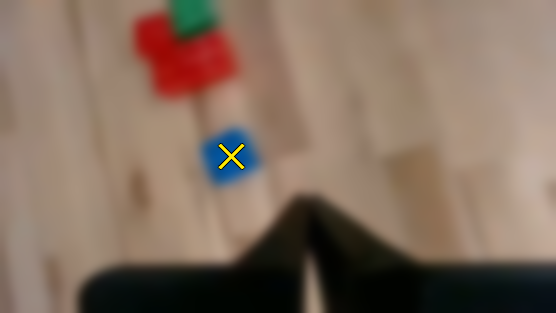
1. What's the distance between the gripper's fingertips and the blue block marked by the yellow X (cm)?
approx. 11.0 centimetres
